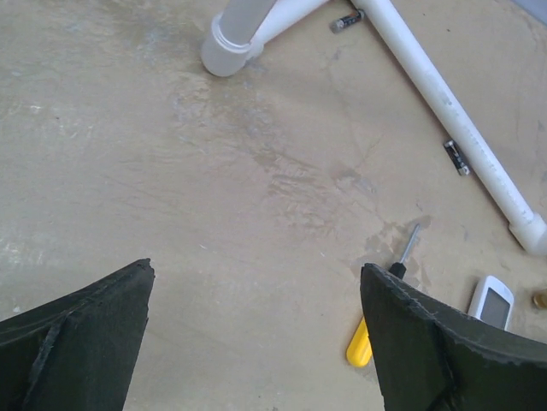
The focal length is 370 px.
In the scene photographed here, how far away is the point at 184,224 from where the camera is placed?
0.27m

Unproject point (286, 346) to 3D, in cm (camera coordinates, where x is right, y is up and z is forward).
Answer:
(1.0, -11.1, 28.8)

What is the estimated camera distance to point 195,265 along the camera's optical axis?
270 millimetres

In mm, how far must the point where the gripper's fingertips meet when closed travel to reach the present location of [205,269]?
134

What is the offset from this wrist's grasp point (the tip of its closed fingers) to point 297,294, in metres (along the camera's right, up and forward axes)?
(0.026, -0.048, 0.152)

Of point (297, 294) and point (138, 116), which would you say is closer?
point (138, 116)

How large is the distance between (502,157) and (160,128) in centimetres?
40.6

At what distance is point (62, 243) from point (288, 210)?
6.59 inches

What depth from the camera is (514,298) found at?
0.41 metres

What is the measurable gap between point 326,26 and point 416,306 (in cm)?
33.8

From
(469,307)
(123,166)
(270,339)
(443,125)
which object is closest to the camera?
(123,166)

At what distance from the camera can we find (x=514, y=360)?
58 mm

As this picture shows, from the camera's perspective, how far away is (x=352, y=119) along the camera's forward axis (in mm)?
358

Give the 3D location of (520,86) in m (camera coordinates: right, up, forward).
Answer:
(0.336, 0.162, 0.493)

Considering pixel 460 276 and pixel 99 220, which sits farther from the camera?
pixel 460 276

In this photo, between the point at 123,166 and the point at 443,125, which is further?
the point at 443,125

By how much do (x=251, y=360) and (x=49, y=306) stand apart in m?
0.20

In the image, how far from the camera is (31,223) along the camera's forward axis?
0.23 meters

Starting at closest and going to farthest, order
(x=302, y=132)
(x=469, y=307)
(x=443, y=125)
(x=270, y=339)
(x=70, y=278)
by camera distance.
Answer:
1. (x=70, y=278)
2. (x=270, y=339)
3. (x=302, y=132)
4. (x=469, y=307)
5. (x=443, y=125)

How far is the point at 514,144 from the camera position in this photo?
0.46 m

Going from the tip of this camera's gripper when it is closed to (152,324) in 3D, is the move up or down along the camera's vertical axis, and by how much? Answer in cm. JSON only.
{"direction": "down", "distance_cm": 5.6}

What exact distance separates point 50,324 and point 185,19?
0.935 ft

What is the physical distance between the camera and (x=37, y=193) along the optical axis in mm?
236

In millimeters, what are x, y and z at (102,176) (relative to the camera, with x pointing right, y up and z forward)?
(-119, 20, 254)

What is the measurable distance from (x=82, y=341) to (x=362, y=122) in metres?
0.33

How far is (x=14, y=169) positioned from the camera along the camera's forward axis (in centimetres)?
23.4

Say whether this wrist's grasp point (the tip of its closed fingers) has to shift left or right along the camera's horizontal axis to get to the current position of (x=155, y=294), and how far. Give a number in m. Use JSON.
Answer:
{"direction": "left", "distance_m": 0.075}
